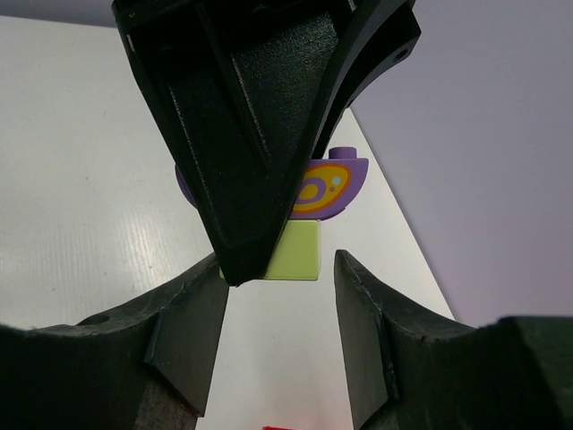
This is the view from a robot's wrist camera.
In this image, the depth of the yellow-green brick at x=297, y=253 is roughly 0.11 m.
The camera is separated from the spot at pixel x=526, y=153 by 0.45 m.
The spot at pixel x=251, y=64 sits 0.10 m from the camera.
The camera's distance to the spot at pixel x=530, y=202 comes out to 0.46 m.
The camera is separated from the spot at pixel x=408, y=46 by 0.14 m.
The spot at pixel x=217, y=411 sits 0.37 m from the camera.
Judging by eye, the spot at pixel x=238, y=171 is 0.10 m from the camera.
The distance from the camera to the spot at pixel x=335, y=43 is 0.10 m.
